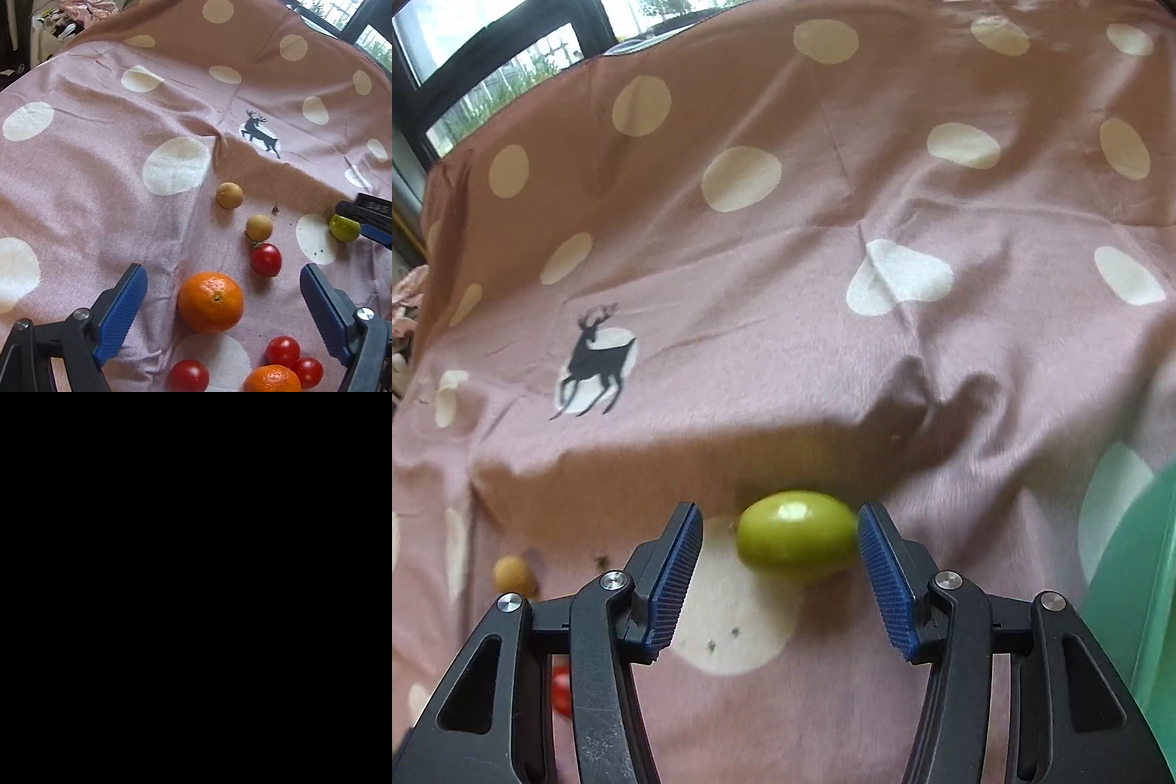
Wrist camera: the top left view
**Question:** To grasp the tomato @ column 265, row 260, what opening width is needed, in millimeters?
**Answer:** To grasp the tomato @ column 265, row 260, the gripper must open about 28 millimeters.

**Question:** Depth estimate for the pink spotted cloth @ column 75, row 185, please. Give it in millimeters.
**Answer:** The pink spotted cloth @ column 75, row 185 sits 174 millimeters from the camera.

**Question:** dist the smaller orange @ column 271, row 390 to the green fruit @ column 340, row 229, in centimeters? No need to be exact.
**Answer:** A straight line from the smaller orange @ column 271, row 390 to the green fruit @ column 340, row 229 would be 20 centimeters long.

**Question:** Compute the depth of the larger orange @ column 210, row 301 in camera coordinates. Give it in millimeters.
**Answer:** Relative to the camera, the larger orange @ column 210, row 301 sits at a depth of 135 millimeters.

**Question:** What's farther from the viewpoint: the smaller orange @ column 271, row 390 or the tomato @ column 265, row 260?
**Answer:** Checking the smaller orange @ column 271, row 390 against the tomato @ column 265, row 260, the farther from the camera turns out to be the tomato.

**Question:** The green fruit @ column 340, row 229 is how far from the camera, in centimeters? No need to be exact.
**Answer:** The camera is separated from the green fruit @ column 340, row 229 by 26 centimeters.

